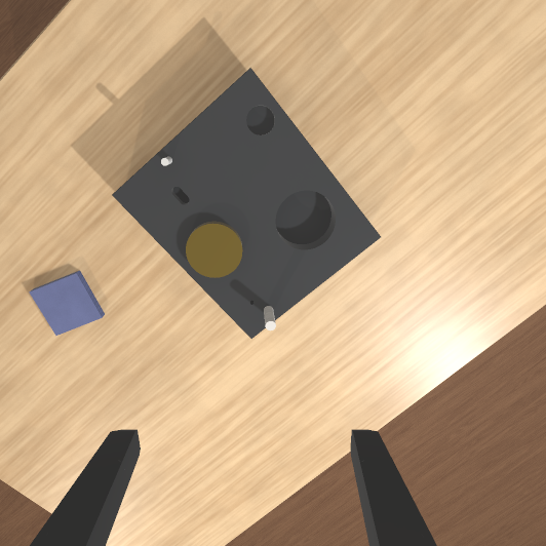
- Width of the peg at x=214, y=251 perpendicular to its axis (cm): 5
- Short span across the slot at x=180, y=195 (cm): 1
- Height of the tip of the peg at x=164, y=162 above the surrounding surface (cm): 2
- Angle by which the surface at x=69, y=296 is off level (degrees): 0
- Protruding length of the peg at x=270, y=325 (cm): 3
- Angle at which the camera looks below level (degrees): 71
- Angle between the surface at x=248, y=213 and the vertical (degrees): 90
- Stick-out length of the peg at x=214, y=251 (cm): 1
